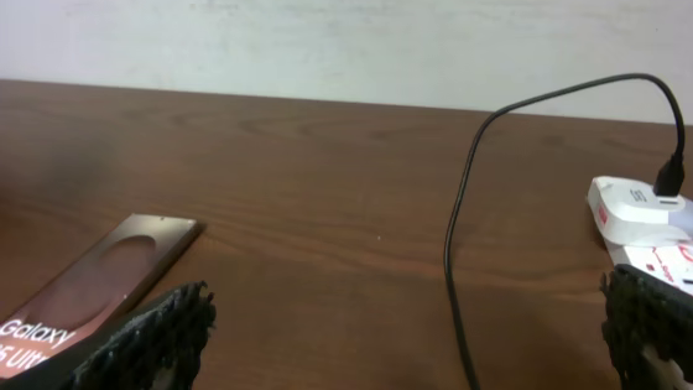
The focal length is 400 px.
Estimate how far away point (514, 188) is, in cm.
43.2
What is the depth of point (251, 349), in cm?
27.0
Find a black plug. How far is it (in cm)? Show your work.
Position in the image: (670, 180)
Edges: (664, 195), (677, 155)
Span in the image = √((677 − 664)² + (195 − 155)²) = 42 px
True span ≈ 3.3 cm
Distance from the camera = focal length × true span / span in the image = 400 × 3.3 / 42 = 31.4 cm
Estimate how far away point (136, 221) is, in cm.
37.5
